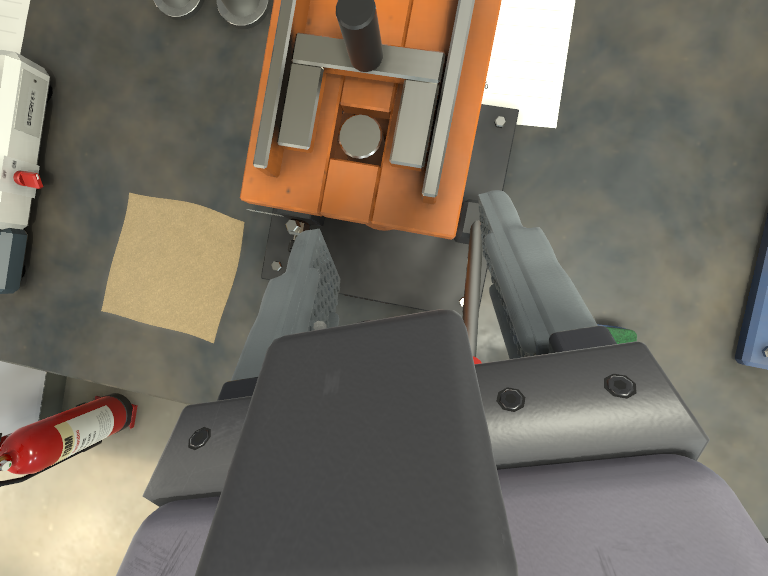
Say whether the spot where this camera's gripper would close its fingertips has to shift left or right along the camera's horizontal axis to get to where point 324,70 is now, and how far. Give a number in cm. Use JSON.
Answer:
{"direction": "left", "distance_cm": 4.8}

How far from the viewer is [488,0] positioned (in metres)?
0.258

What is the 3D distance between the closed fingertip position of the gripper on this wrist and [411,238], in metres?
0.315

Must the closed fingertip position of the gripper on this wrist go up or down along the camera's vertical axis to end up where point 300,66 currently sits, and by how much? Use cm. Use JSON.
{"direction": "up", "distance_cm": 12.7}

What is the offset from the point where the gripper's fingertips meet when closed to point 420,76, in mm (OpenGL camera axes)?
(15, 116, -86)

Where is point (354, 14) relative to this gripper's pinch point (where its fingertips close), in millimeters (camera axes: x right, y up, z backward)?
(-24, 126, -45)

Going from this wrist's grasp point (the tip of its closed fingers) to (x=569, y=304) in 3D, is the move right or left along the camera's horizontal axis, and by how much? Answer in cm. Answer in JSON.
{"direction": "right", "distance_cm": 3.7}

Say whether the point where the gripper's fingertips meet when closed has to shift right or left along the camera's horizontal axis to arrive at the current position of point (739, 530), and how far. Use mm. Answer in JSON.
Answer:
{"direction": "right", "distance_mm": 35}

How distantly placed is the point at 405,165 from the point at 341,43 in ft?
0.296

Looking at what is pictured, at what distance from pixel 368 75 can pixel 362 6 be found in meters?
0.049

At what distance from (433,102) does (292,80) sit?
0.095 metres

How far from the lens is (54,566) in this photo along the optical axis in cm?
153.9

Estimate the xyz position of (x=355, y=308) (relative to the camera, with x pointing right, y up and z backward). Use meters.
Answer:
(-0.037, -0.027, -0.489)

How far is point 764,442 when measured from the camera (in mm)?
447

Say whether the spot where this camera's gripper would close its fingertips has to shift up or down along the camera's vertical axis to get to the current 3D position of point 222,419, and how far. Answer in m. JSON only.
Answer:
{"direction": "down", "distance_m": 0.047}

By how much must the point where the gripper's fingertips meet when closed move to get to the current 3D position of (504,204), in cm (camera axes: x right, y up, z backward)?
(3.4, 0.9, 2.5)

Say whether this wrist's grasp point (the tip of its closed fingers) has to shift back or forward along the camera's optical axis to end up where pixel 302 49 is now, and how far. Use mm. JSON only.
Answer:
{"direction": "forward", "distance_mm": 93}

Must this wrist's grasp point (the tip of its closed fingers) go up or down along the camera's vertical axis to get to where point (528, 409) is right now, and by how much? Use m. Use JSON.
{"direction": "down", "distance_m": 0.040}

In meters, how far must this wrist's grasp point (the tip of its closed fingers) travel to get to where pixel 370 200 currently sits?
0.121

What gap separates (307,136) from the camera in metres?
0.250
